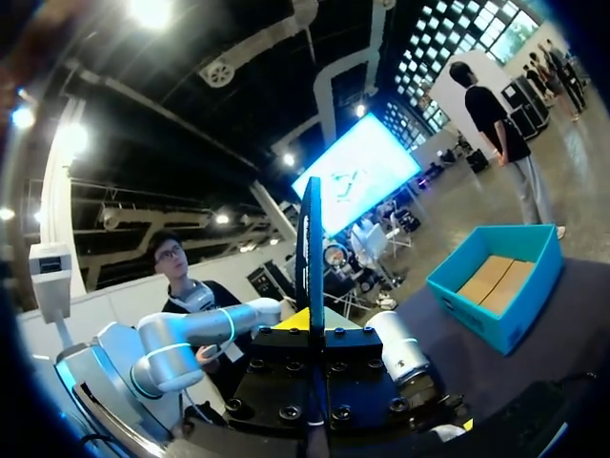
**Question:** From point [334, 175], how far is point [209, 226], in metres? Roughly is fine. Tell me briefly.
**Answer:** ~5.1 m

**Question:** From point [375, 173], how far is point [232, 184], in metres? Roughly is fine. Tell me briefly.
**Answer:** ~5.1 m

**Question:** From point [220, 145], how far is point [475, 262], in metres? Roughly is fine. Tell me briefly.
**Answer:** ~5.3 m

